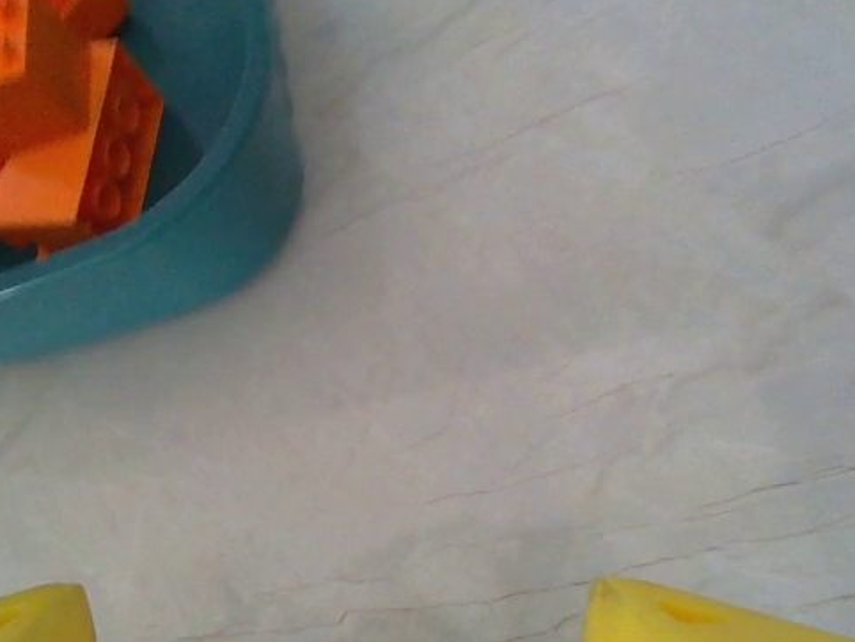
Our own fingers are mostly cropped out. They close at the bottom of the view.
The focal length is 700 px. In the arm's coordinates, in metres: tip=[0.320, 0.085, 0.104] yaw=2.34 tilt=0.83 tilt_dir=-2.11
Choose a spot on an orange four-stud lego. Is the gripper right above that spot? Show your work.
Orange four-stud lego: at (68, 112)
Where the gripper would land: (435, 608)
Error right in the picture ≈ -0.093 m
Error up in the picture ≈ 0.138 m
Picture right, in the arm's axes = (cos(yaw), sin(yaw)) = (cos(2.34), sin(2.34)) = (-0.696, 0.718)
Picture up, in the arm's axes = (-sin(yaw), cos(yaw)) = (-0.718, -0.696)
Move = error right × picture right + error up × picture up = -0.093 × (-0.696, 0.718) + 0.138 × (-0.718, -0.696) = (-0.034, -0.163) m
Goal = tip + move = (0.320, 0.085) + (-0.034, -0.163) = (0.286, -0.078) m
Distance to move = √((-0.034)² + (-0.163)²) = 0.167 m
Lined up (within 0.02 m)? 0.167 ≥ 0.02, so no
